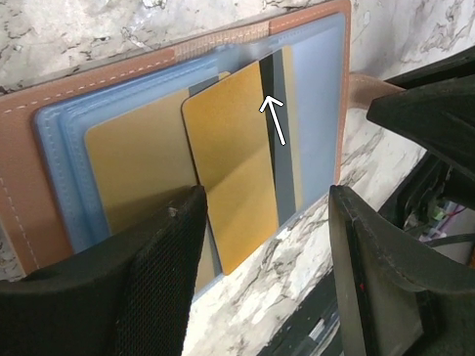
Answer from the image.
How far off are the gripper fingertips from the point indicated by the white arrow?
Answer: Roughly 1.6 inches
